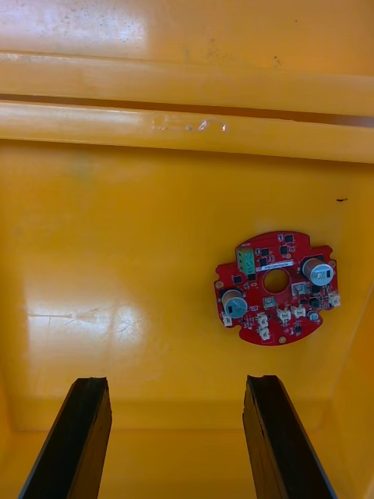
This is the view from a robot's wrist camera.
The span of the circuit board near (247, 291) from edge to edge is 9 cm.
